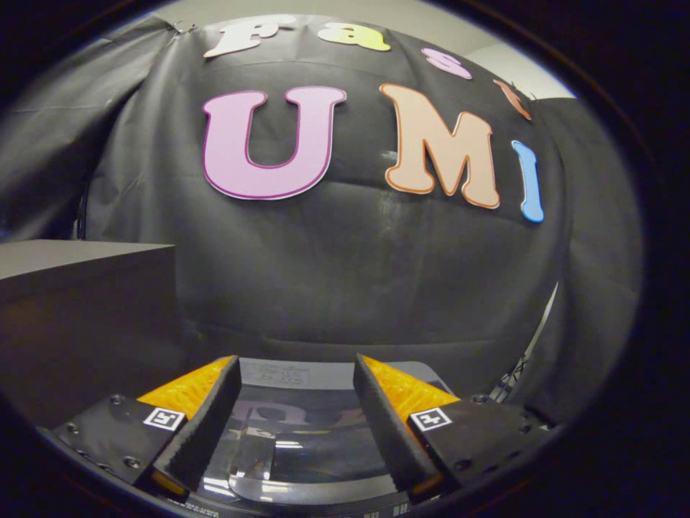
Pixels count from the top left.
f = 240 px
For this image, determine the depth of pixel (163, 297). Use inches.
8

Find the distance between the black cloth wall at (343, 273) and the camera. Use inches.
18

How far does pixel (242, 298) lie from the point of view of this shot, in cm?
43

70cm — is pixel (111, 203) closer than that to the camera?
Yes.

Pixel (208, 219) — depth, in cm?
39

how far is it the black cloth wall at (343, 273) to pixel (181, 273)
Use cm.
33

